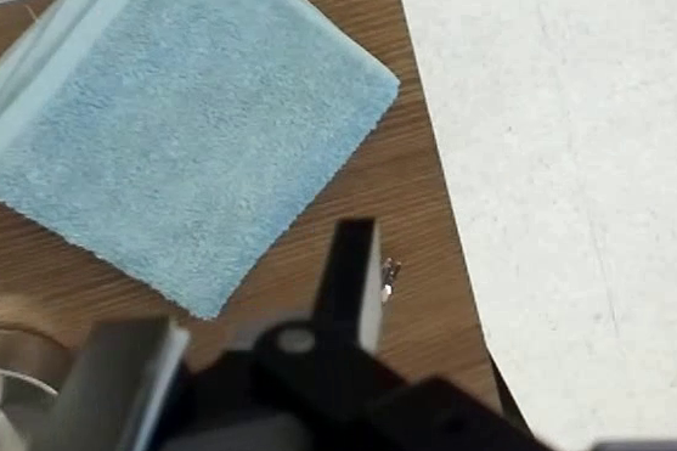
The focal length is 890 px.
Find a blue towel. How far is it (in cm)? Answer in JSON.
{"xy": [203, 101], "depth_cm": 47.1}
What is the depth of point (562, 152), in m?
1.328
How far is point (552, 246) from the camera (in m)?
1.345
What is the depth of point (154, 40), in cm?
45.5
